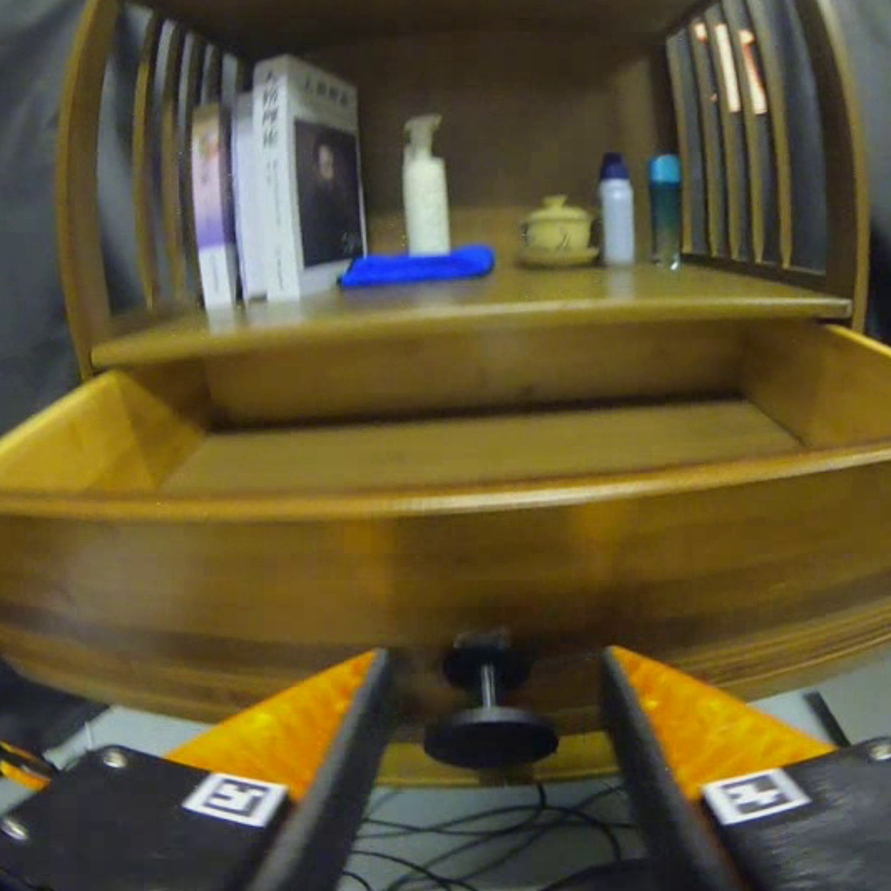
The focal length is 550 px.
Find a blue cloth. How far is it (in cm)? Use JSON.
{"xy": [418, 266], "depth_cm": 48.4}
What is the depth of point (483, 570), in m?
0.135
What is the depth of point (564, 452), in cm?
39.1
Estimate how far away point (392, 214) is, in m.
0.598
